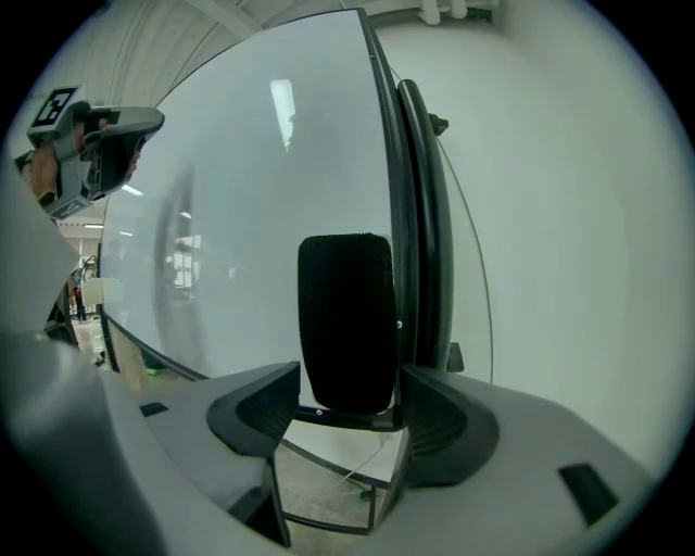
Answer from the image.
Query: What's the camera depth reading for the point at (483, 163)?
A) 33 centimeters B) 92 centimeters C) 55 centimeters D) 156 centimeters
Result: A) 33 centimeters
Query: i need the depth for the point at (472, 187)
A) 34 centimeters B) 4 centimeters C) 16 centimeters D) 8 centimeters
Result: A) 34 centimeters
Query: Can you measure the point at (472, 187) to the point at (489, 297)?
A) 29 centimeters B) 53 centimeters C) 15 centimeters
Result: A) 29 centimeters
Query: distance from camera to the point at (489, 297)?
A) 32 centimeters B) 16 centimeters
Result: A) 32 centimeters
Query: depth from camera for the point at (478, 343)
A) 154 centimeters B) 339 centimeters C) 32 centimeters D) 70 centimeters
Result: C) 32 centimeters
Query: How far off is the point at (472, 245) from whoever took this picture?
A) 22 centimeters B) 33 centimeters
Result: B) 33 centimeters
